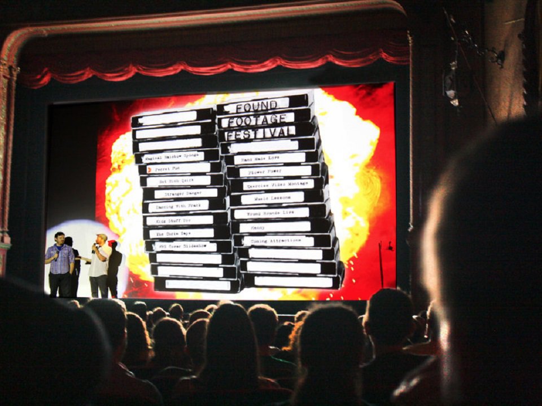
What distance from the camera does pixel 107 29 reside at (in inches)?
259

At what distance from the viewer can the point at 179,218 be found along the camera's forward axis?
6.28 meters

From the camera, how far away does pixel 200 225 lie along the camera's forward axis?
6.20 m

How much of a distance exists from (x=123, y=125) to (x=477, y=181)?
21.7 ft

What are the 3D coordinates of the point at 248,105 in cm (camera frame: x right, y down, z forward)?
(-24, -108, 618)

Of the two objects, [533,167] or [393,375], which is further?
[393,375]

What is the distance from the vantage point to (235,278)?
19.8 feet

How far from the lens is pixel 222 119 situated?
6.25m

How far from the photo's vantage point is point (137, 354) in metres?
1.95

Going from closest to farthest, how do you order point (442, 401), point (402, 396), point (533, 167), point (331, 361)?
point (533, 167)
point (442, 401)
point (402, 396)
point (331, 361)

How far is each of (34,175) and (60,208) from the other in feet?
1.74

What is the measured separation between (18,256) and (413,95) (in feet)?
15.5

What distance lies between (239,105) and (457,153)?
19.8 feet

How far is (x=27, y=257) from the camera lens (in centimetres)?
649

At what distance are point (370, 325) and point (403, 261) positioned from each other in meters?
4.05

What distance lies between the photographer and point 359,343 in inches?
50.5

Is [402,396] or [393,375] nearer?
[402,396]

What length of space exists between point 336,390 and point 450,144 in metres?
4.89

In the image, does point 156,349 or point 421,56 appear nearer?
point 156,349

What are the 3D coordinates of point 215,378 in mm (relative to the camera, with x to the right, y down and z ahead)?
(-140, 448, 1436)

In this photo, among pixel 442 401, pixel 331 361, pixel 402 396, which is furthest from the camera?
pixel 331 361

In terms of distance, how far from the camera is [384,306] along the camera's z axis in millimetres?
1896

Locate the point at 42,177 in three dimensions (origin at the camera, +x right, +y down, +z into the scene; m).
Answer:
(-2.69, -0.30, 6.64)
